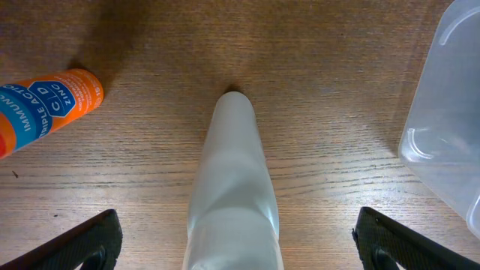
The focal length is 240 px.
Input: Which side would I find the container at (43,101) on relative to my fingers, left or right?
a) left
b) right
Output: a) left
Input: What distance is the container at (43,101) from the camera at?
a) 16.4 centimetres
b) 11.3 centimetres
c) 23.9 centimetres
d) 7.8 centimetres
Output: b) 11.3 centimetres
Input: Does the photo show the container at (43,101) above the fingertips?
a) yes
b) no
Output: a) yes
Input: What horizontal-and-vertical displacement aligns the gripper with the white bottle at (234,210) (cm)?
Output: Left by 0.1 centimetres and up by 1.9 centimetres.
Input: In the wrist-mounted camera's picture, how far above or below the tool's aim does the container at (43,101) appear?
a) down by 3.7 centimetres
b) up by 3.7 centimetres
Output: b) up by 3.7 centimetres
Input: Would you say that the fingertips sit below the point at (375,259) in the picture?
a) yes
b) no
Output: b) no
